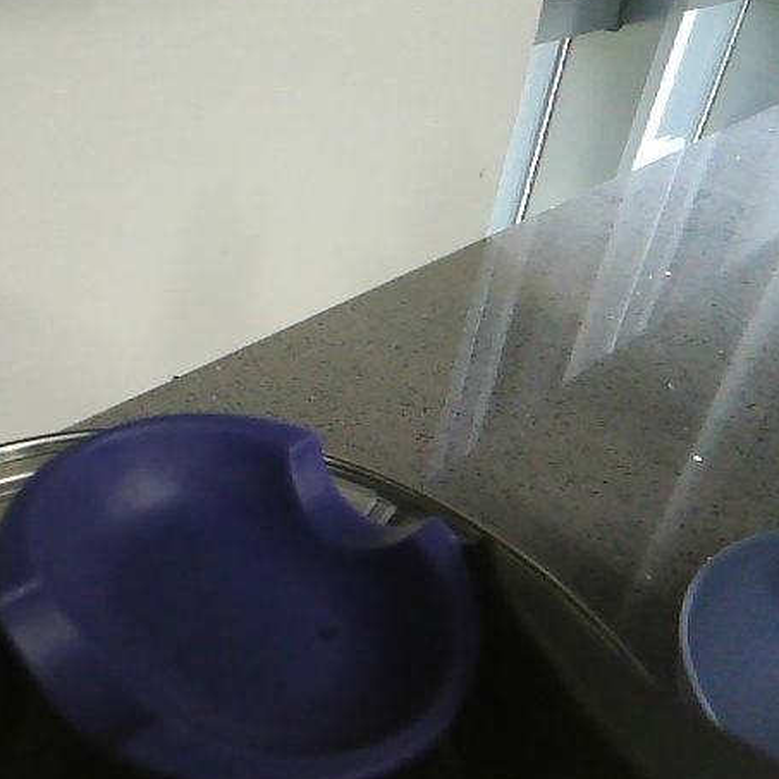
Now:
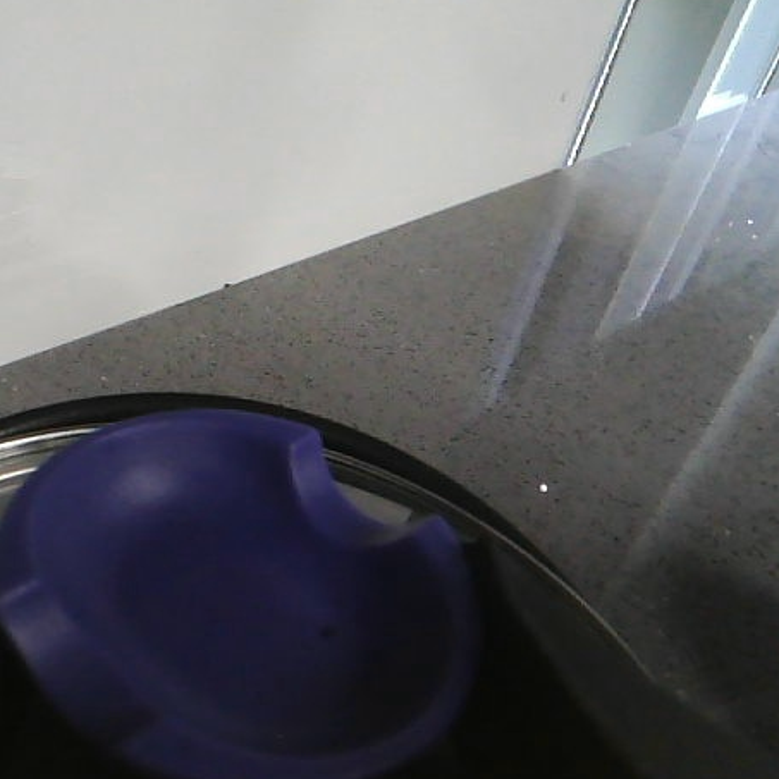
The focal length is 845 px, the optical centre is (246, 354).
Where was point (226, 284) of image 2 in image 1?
[174, 376]
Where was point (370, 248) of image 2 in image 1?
[310, 329]
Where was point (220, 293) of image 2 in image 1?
[169, 385]
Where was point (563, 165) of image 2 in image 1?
[490, 235]
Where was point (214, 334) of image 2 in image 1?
hidden
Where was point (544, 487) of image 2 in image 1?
hidden
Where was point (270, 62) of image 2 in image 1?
[194, 177]
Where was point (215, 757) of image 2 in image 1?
on the gripper
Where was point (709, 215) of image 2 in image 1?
[629, 271]
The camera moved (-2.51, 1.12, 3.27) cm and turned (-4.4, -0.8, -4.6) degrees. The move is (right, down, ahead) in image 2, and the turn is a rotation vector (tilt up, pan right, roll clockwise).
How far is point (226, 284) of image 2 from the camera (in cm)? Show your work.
Same point in image 1: (174, 376)
Lens distortion: small
With the camera's turn undone = (174, 376) rotated by (4.4, 0.8, 4.6) degrees = (187, 306)
Disparity in x = 187 - 226 = -39 px
Pixels from centre = 187 - 246 = -59 px
Depth = (focal length * move right - pixels from centre * move ahead) / disparity = (845 * (-2.51) - (-59) * 3.27) / (-39) = (-2120.95 - (-192.93)) / (-39) = -1928.02 / (-39) = 49.4 cm
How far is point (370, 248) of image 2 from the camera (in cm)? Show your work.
Same point in image 1: (310, 329)
Lens distortion: small
With the camera's turn undone = (310, 329) rotated by (4.4, 0.8, 4.6) degrees = (327, 270)
Disparity in x = 327 - 370 = -43 px
Pixels from centre = 327 - 246 = 81 px
Depth = (focal length * move right - pixels from centre * move ahead) / disparity = (845 * (-2.51) - 81 * 3.27) / (-43) = (-2120.95 - 264.87) / (-43) = -2385.82 / (-43) = 55.5 cm
